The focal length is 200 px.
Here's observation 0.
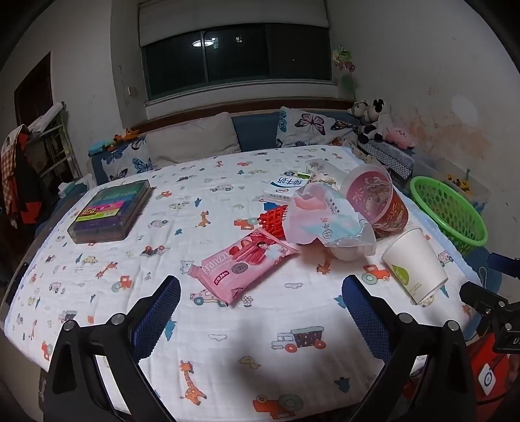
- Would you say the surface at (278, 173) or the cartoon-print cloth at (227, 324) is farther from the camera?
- the surface at (278, 173)
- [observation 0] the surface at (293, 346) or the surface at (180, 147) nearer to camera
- the surface at (293, 346)
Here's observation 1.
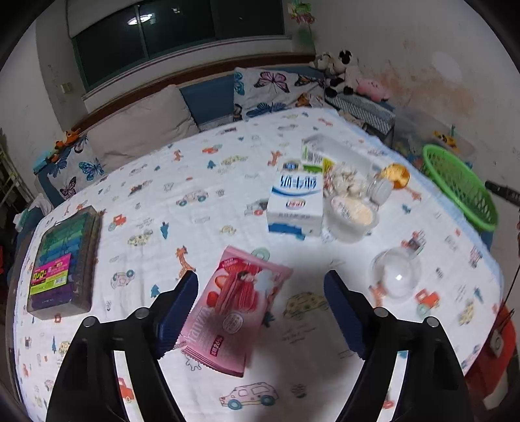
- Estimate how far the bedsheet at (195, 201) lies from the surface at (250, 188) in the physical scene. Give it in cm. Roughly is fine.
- 9 cm
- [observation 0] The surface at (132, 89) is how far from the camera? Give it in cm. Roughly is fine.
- 128 cm
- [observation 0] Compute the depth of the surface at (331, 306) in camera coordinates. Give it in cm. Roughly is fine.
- 21 cm
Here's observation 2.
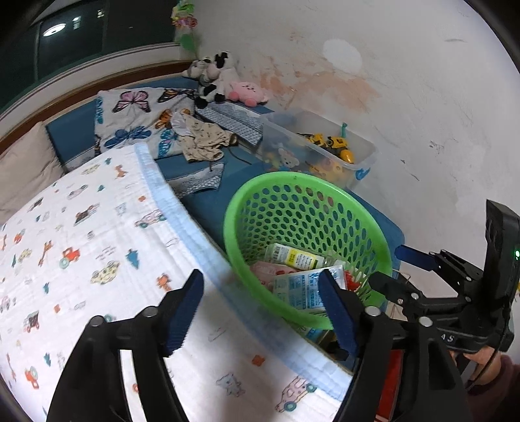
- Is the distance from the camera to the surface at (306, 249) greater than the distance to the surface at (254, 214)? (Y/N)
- Y
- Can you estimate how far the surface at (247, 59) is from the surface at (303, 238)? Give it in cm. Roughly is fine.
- 111 cm
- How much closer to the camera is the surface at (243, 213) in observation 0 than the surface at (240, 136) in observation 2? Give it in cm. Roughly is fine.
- 55 cm
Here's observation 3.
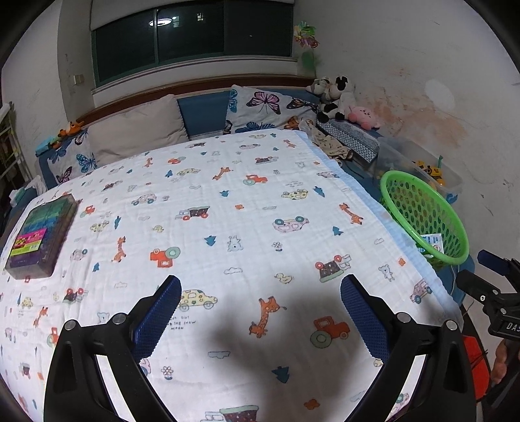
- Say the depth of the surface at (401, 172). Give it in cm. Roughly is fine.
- 40 cm
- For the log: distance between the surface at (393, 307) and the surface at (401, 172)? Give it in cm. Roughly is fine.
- 36 cm
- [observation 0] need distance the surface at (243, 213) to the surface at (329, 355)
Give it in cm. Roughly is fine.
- 28 cm
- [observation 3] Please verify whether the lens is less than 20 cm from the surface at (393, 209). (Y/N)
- N
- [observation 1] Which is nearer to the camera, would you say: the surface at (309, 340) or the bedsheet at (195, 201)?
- the surface at (309, 340)
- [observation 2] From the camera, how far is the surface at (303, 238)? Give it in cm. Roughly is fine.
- 45 cm
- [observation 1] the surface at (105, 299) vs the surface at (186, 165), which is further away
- the surface at (186, 165)
